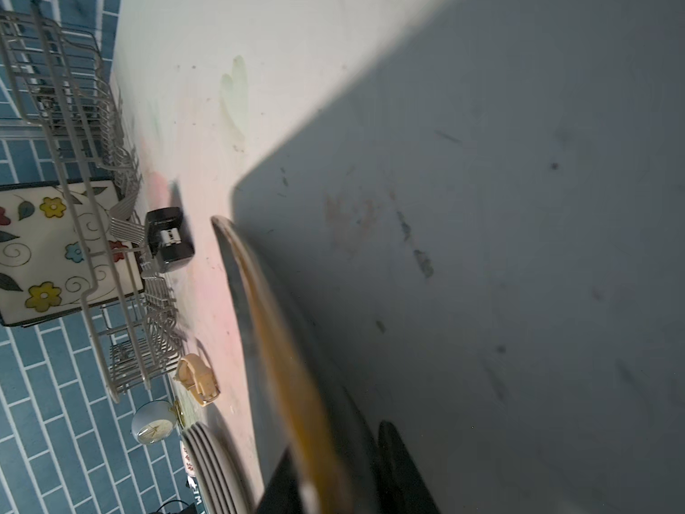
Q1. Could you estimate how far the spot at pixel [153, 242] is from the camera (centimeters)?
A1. 31.7

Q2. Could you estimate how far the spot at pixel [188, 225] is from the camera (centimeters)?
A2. 29.1

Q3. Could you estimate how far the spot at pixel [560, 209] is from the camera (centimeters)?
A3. 6.7

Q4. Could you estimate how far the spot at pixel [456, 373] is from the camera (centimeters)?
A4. 9.5

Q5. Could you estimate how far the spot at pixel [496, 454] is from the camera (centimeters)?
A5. 9.1

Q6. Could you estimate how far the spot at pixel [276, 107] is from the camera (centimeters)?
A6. 14.0

